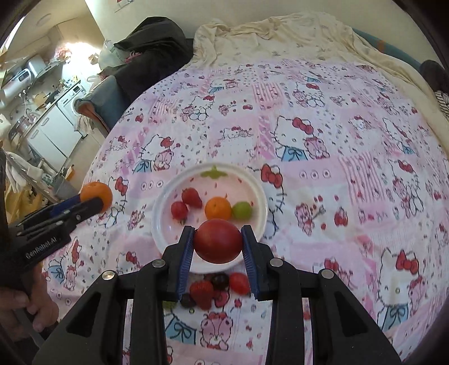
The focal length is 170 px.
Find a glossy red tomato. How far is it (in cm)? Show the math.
Location: (217, 240)
Opposite edges: (218, 218), (218, 263)
Span in pixels = 263 - 218 = 45 px
Physical span ≈ 3.0 cm
Depth = focal length × physical span / span in pixels = 170 × 3.0 / 45 = 11.3 cm
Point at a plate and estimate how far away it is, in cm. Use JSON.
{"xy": [239, 185], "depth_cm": 30.6}
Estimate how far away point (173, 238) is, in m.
0.285
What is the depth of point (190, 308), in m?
0.206
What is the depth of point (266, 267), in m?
0.073
